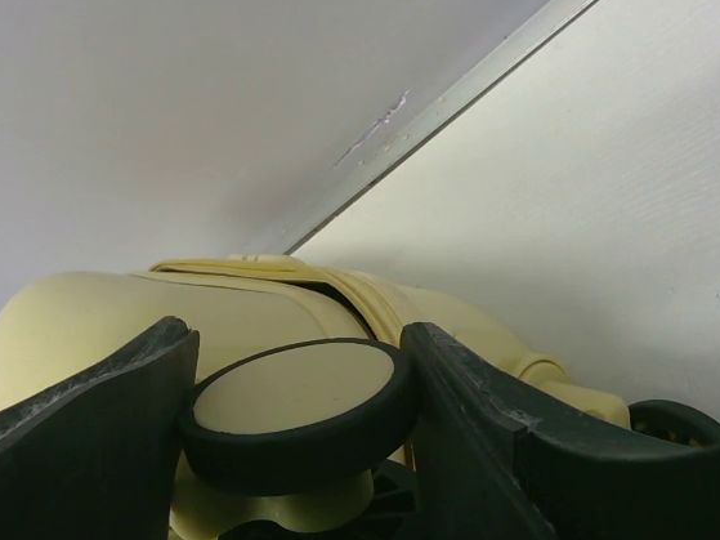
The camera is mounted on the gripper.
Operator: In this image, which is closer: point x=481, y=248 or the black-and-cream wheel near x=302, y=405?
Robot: black-and-cream wheel near x=302, y=405
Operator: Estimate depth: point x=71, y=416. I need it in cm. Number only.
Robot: 7.5
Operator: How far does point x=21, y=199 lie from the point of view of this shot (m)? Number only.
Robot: 0.455
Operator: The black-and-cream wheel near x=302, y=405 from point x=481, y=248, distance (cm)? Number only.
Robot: 23.9
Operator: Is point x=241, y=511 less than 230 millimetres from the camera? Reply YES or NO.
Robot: YES
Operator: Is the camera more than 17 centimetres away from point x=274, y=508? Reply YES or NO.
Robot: NO
